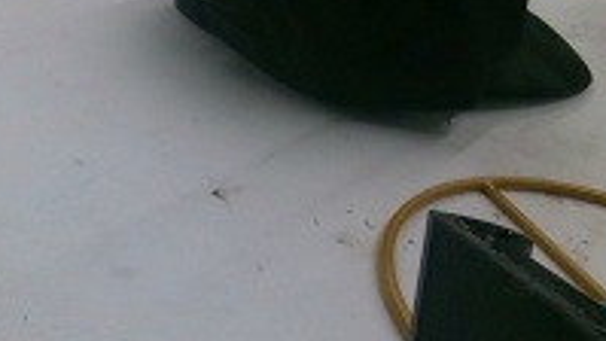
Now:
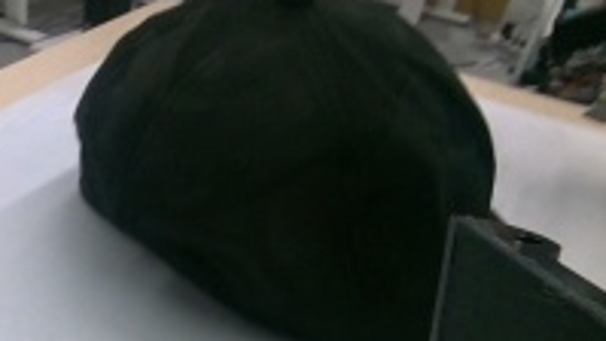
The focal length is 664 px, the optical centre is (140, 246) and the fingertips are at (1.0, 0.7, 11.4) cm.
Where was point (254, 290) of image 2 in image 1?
[288, 42]
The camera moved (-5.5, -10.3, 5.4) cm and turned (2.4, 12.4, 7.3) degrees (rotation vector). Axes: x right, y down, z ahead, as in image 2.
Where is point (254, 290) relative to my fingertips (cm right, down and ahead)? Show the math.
Same point in image 1: (288, 42)
Lens distortion: small
Without the rotation = (288, 42) rotated by (-2.4, -12.4, -7.3) degrees = (117, 68)
Parallax in y = 68 - 290 = -222 px
Pixels from centre = 68 - 246 = -178 px
Depth = (focal length · move down - pixels from centre · move ahead) / parallax = (664 · (-10.3) - (-178) · 5.4) / (-222) = (-6839.2 - (-961.2)) / (-222) = -5878 / (-222) = 26.5 cm
Right of the camera = (x - centre x) · depth / focal length = (254 - 140) · 26.5 / 664 = 4.5 cm
Down from the camera = (y - centre y) · depth / focal length = (290 - 246) · 26.5 / 664 = 1.8 cm
Offset = (right, down, depth) - fingertips = (4.5, 1.8, 26.5) - (1.0, 0.7, 11.4) = (3.5, 1.1, 15.1) cm
Between the fingers? no
